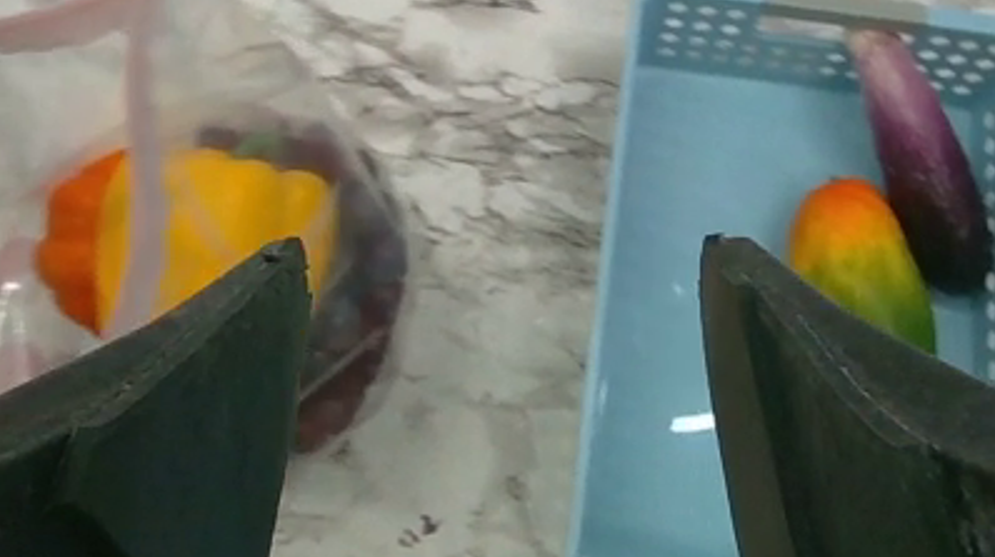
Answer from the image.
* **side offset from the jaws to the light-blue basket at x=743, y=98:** Right by 11.8 cm.
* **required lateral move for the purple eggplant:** Right.
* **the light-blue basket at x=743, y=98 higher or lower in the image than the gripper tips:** Higher.
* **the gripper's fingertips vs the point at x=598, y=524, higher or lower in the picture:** Higher.
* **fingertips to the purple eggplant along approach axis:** 21.0 cm.
